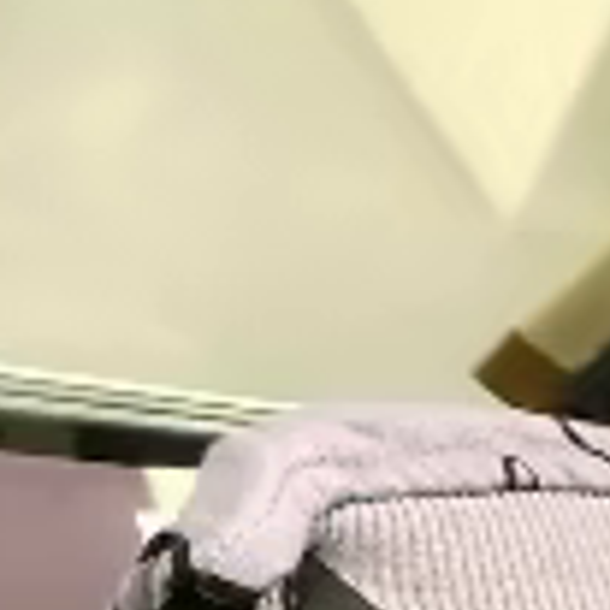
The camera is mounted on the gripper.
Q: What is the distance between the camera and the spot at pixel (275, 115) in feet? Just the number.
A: 5.0
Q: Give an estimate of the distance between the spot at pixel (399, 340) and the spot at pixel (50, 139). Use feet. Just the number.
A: 1.5
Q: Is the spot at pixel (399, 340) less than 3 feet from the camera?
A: No
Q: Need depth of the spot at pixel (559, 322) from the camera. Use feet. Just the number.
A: 5.2
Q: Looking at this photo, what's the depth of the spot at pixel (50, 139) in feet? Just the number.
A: 4.7
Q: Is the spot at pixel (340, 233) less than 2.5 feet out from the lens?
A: No
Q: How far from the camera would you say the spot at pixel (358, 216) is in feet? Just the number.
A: 5.2
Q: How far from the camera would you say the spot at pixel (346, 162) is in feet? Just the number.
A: 5.1
